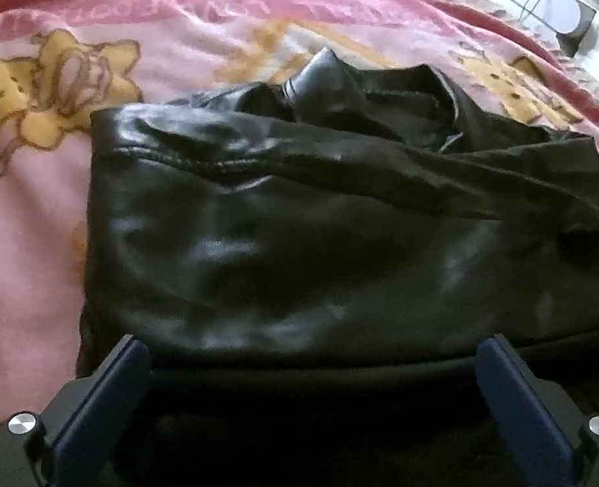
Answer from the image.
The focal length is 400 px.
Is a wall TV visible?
Nope.
the surface at column 298, row 297 vs the black leather jacket located at column 351, row 233, which is further away
Looks like the black leather jacket located at column 351, row 233.
In three-dimensional space, how far apart are the surface at column 200, row 62 and the surface at column 199, row 46?
It's about 4 cm.
